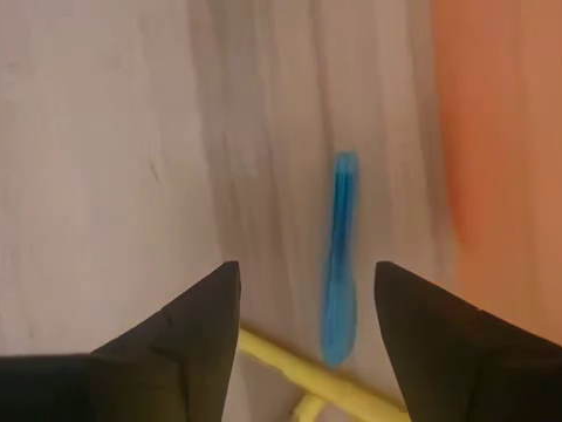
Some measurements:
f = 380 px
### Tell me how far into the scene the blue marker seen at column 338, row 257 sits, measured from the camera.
The blue marker seen at column 338, row 257 sits about 16.4 centimetres away.

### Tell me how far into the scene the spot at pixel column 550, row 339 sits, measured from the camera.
The spot at pixel column 550, row 339 sits about 16.2 centimetres away.

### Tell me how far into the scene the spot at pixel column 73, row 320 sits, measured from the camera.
The spot at pixel column 73, row 320 sits about 17.4 centimetres away.

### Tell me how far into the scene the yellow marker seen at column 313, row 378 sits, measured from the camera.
The yellow marker seen at column 313, row 378 sits about 16.8 centimetres away.

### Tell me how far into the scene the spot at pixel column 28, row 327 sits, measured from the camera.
The spot at pixel column 28, row 327 sits about 17.6 centimetres away.

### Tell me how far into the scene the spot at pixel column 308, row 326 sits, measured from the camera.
The spot at pixel column 308, row 326 sits about 16.9 centimetres away.

